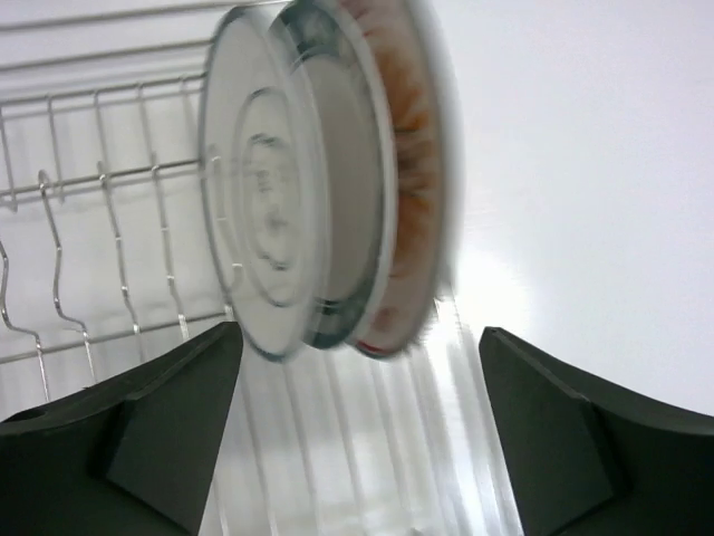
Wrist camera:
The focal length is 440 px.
Next: depth of the surface at 262,424 minus depth of the surface at 160,494. Give it in metres. Format: JSON
Answer: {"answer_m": 0.222}
Next: depth of the surface at 658,235 minus depth of the surface at 51,31. Give it in metres. Format: JSON
Answer: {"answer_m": 0.052}
Next: depth of the surface at 78,227 minus depth of the surface at 550,482. Give it in metres. Format: JSON
Answer: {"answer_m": 0.219}
What depth would a depth sensor at the camera report for the surface at 247,381? Give it in metres. Format: JSON
Answer: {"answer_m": 0.318}
what's the real distance the surface at 78,227 to the surface at 160,494
Give it in metres. Format: JSON
Answer: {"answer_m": 0.286}
Between the surface at 247,381 and the surface at 658,235, what's the distance? Give it in metres. Format: JSON
Answer: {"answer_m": 0.364}
